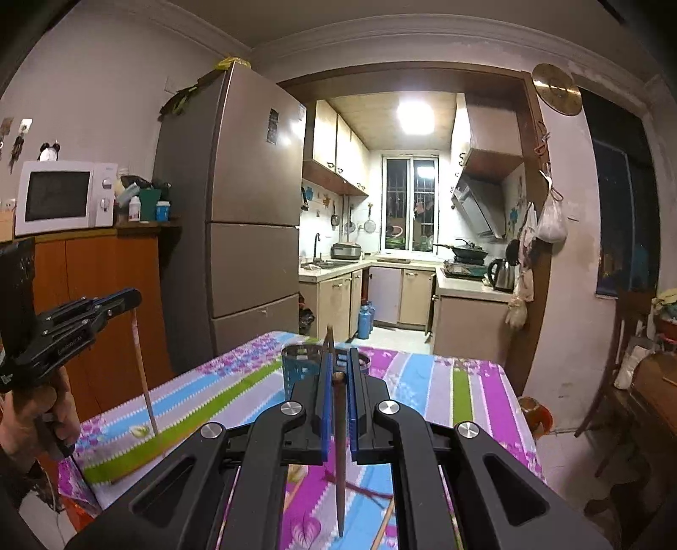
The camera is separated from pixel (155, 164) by 101.9 cm.
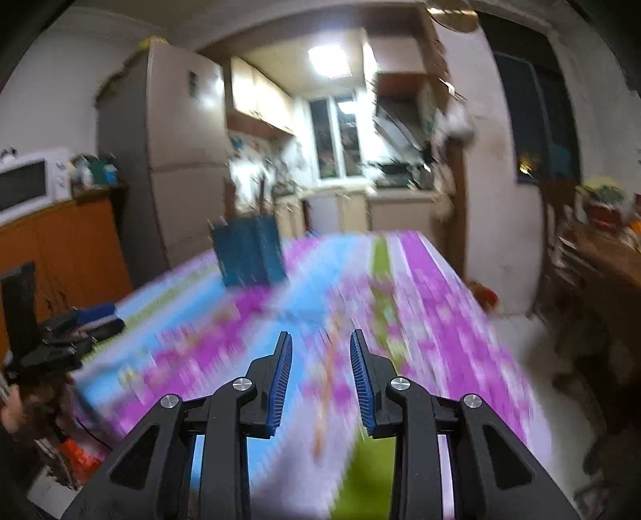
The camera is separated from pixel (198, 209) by 105.0 cm.
